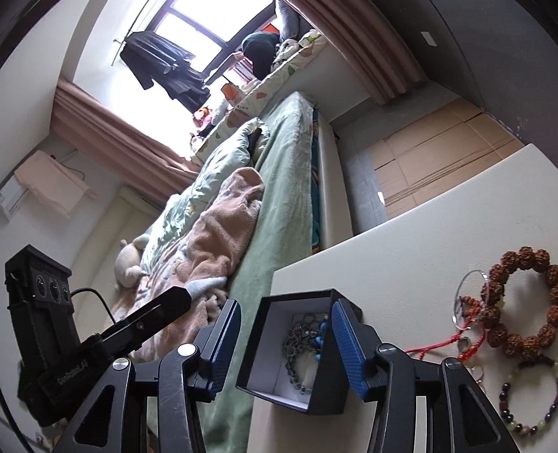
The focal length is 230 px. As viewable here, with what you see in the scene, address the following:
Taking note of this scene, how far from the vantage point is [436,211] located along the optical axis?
0.723 ft

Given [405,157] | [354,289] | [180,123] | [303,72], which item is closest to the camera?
[354,289]

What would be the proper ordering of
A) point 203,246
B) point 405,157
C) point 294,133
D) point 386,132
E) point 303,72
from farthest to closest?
1. point 303,72
2. point 386,132
3. point 405,157
4. point 294,133
5. point 203,246

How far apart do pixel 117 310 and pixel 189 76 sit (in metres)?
2.145

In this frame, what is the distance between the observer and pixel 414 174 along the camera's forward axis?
0.852m

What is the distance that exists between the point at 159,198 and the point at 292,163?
191.6cm

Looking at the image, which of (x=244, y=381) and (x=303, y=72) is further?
(x=303, y=72)

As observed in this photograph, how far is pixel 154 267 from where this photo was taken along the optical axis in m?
1.143

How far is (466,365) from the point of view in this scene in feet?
0.374

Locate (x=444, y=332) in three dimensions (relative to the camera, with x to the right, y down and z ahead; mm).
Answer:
(142, 88, 147)

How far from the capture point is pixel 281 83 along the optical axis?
4.599 ft

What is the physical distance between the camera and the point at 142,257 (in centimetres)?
134.9

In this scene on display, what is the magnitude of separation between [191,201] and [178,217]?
21.5 centimetres

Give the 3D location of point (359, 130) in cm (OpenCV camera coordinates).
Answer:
(53.0, -65.1, 140.1)

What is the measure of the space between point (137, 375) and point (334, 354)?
0.536ft

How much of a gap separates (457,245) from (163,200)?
94.59 inches

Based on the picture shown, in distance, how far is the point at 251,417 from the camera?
8.96 inches

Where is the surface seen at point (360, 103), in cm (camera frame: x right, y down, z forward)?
(57.1, -89.3, 143.5)

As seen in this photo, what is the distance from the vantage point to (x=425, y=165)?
827 mm

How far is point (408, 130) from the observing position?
1.032m

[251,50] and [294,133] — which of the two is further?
[251,50]

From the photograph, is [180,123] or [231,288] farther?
[180,123]

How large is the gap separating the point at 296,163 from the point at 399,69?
1144 millimetres
